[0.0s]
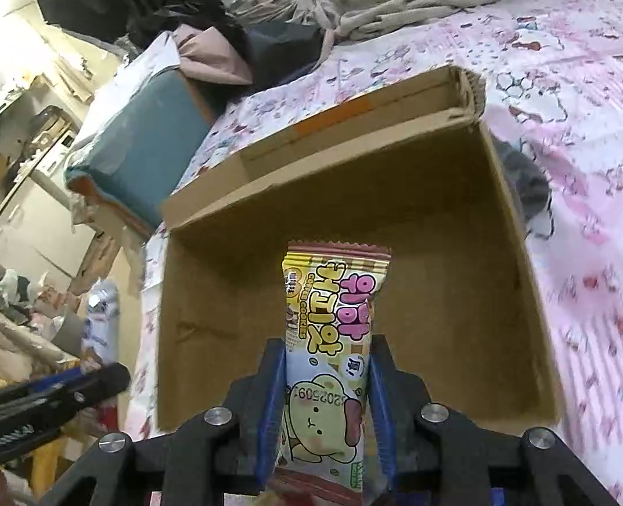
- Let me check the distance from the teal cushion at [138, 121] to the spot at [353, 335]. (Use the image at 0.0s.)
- Around 716mm
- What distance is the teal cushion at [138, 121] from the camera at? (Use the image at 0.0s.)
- Around 641mm
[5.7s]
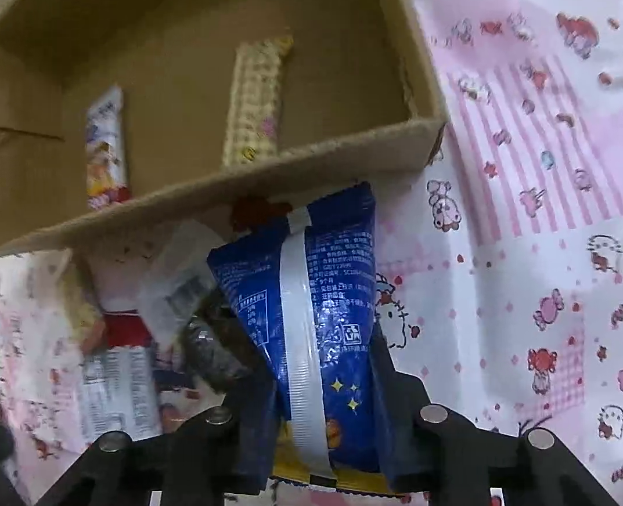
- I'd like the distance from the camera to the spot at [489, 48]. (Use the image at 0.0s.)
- Around 475mm
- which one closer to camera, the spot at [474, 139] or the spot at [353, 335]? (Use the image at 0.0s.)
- The spot at [353, 335]
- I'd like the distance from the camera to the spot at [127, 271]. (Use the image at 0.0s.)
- Around 1819mm
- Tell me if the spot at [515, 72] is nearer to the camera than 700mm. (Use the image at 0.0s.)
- Yep
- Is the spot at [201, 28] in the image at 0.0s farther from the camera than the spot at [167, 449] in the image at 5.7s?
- Yep
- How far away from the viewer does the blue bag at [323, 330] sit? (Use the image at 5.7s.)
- Around 100mm
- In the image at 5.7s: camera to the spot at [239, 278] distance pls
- Around 121mm
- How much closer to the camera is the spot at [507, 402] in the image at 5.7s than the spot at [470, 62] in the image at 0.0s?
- 341mm
